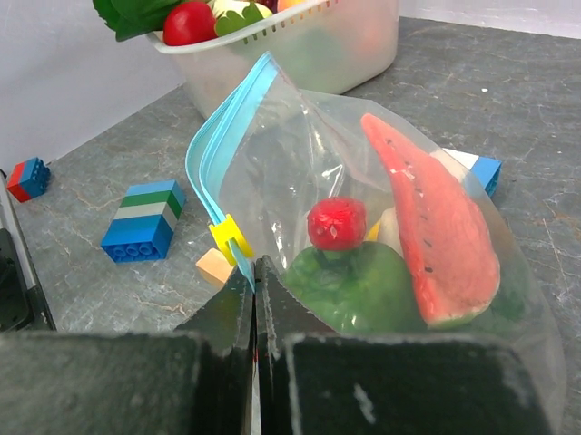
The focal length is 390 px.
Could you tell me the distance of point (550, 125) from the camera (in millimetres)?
430

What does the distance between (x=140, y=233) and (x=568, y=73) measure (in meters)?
0.525

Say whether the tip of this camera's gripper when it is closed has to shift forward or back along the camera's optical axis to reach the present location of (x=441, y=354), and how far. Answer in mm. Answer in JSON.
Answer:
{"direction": "back", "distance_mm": 115}

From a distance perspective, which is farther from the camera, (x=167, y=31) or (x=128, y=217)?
(x=167, y=31)

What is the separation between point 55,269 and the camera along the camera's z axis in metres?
0.443

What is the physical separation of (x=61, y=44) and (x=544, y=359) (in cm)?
76.3

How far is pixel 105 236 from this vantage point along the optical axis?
16.20 inches

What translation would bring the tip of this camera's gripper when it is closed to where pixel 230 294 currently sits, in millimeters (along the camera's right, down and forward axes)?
(-2, 3, -46)

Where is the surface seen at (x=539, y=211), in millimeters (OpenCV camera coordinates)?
(217, -5, 358)

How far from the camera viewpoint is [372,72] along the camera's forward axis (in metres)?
0.557

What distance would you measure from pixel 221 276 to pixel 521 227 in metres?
0.263

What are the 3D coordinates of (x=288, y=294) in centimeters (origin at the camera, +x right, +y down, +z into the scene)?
(-0.1, 2.0, 10.4)

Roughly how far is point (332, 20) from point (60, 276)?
1.424 ft

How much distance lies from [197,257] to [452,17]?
0.566m

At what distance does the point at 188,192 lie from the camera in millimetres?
487

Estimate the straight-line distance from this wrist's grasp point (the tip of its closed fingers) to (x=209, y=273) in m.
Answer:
0.222

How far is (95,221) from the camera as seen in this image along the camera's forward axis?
491 millimetres

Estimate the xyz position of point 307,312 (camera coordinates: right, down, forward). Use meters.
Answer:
(0.004, 0.022, 0.092)

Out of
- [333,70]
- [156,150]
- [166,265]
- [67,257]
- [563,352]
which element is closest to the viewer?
[563,352]

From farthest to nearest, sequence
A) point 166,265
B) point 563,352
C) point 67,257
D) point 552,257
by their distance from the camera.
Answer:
point 67,257 → point 166,265 → point 552,257 → point 563,352

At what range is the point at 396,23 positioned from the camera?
0.538 metres

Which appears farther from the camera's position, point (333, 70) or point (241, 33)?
point (333, 70)

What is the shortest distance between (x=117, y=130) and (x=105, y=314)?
38.9cm

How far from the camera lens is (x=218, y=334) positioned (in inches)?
2.98

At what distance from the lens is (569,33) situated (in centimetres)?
54.6

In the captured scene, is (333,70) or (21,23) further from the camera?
(21,23)

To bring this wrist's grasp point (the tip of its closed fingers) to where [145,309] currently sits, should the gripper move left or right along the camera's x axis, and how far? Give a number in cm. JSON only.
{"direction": "left", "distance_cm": 12.8}
